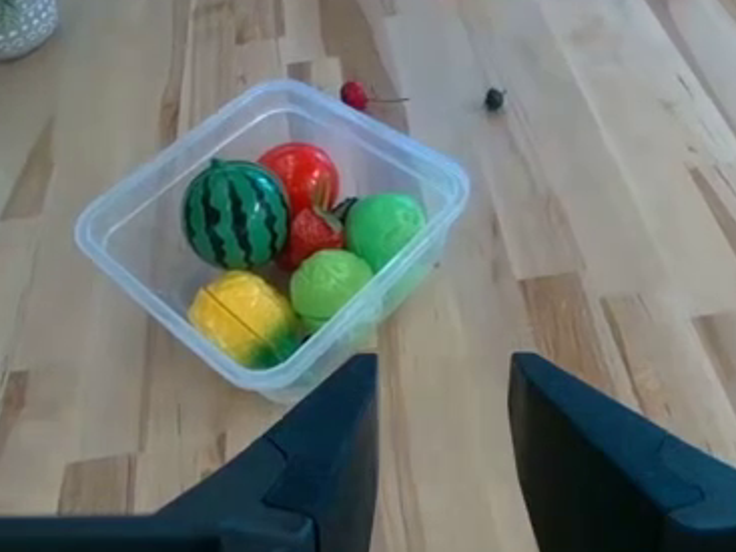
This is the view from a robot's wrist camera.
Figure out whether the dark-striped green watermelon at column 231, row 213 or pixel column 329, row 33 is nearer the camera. dark-striped green watermelon at column 231, row 213
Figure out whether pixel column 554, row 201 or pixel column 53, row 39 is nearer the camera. pixel column 554, row 201
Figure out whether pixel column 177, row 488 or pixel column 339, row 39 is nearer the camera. pixel column 177, row 488
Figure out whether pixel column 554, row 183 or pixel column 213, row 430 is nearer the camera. pixel column 213, row 430
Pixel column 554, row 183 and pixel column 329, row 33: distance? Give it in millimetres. 264
